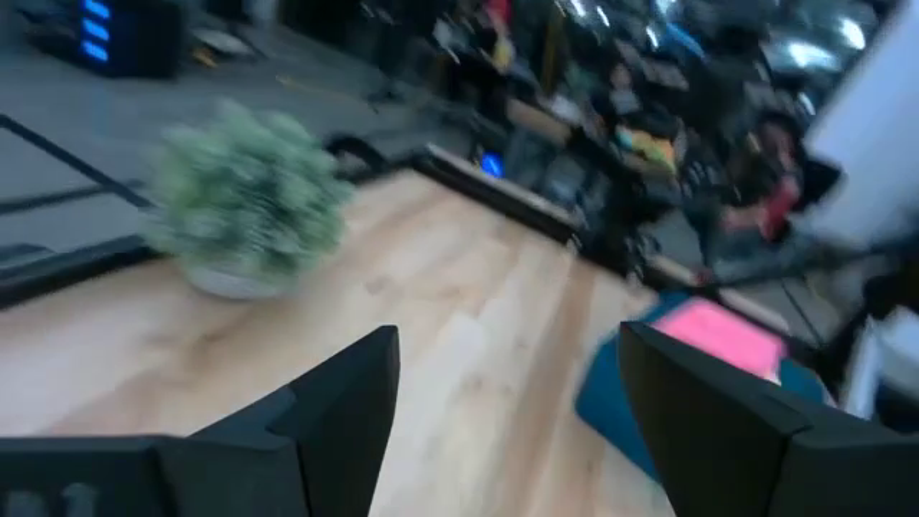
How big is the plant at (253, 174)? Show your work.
True span ≈ 11.1 cm
Edge pixels: (234, 273), (265, 116)
Span in the image = √((265 − 234)² + (273 − 116)²) = 160 px
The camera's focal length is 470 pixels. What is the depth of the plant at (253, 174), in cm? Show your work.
Depth = focal length × true span ÷ span in the image = 470 × 11.1 ÷ 160 = 32.6 cm
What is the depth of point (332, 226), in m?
0.346
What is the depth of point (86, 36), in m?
2.586
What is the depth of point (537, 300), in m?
0.551
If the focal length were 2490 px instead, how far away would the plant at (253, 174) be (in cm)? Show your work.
Depth = focal length × true span ÷ span in the image = 2490 × 11.1 ÷ 160 = 172.7 cm
